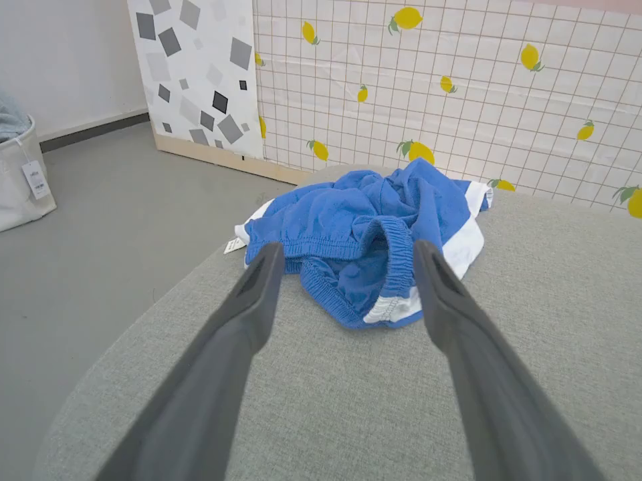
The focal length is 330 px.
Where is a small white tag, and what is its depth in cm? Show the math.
Pixel: (37, 181)
Endpoints: (29, 162), (43, 196)
Apparent size = √((43 - 29)² + (196 - 162)²) = 37 px
Actual size ≈ 11.3 cm
Distance = focal length · actual size / apparent size = 330 · 11.3 / 37 = 100.8 cm
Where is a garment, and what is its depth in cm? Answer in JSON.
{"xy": [349, 222], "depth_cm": 29.5}
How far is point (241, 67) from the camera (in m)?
1.09
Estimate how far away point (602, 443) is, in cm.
18.4
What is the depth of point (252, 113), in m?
1.16
